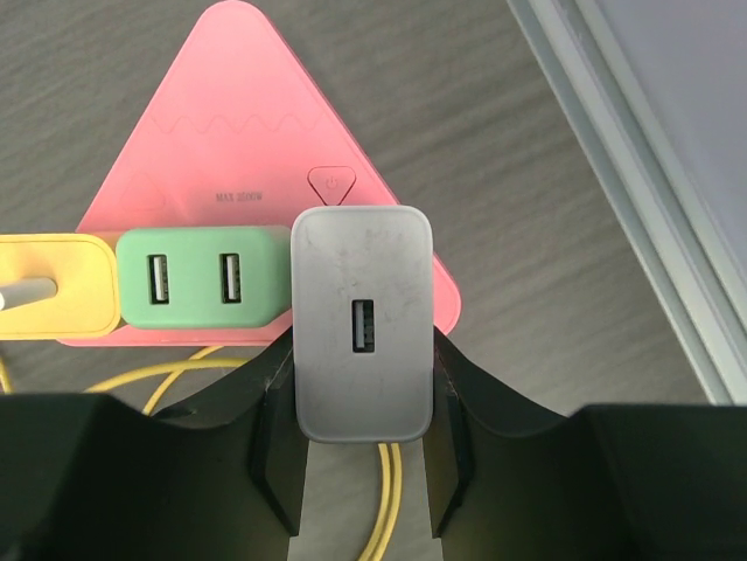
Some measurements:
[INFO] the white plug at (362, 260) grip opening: 31 mm
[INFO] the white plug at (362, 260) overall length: 53 mm
